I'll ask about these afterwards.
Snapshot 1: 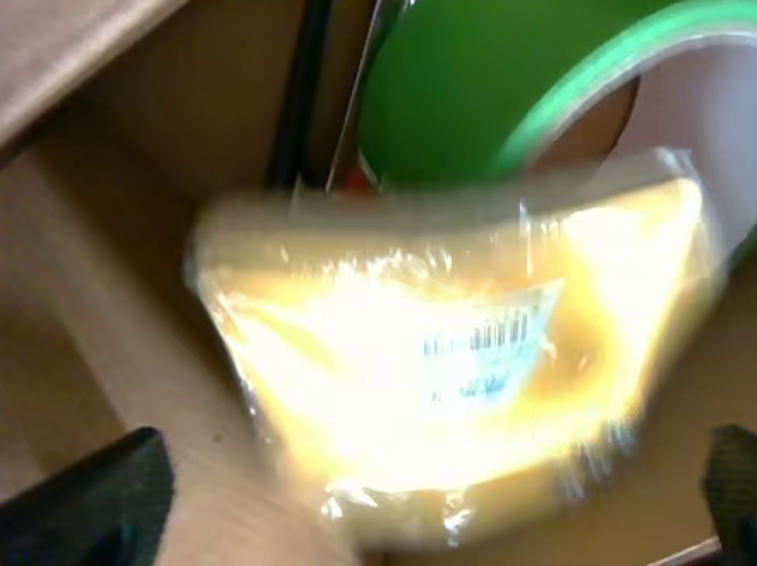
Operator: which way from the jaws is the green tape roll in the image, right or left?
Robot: Right
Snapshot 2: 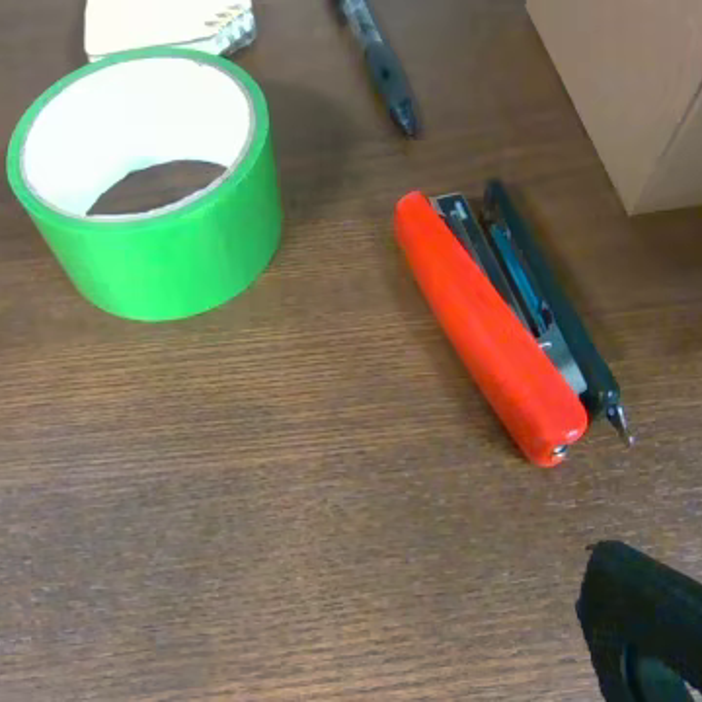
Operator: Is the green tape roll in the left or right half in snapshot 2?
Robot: Left
